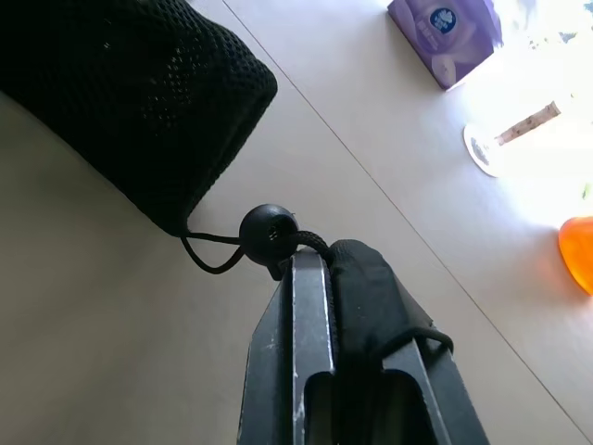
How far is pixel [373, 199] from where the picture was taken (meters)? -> 0.271 meters.
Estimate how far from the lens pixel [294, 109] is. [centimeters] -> 25.4 centimeters.
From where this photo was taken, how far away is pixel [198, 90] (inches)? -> 5.6 inches.
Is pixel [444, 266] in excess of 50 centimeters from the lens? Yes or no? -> No.
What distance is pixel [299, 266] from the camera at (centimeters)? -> 8.1 centimeters.
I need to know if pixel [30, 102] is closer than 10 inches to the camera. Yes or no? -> Yes.
